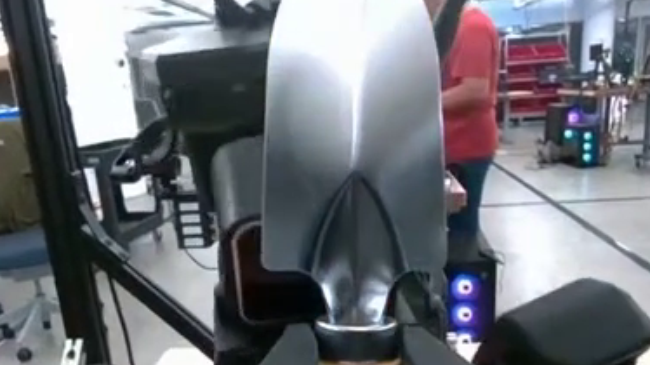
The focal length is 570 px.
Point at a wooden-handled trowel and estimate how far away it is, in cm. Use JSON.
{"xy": [355, 202], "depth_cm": 10.5}
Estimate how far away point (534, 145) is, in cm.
588.2
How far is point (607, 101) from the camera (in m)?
5.434
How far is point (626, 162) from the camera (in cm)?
546.7
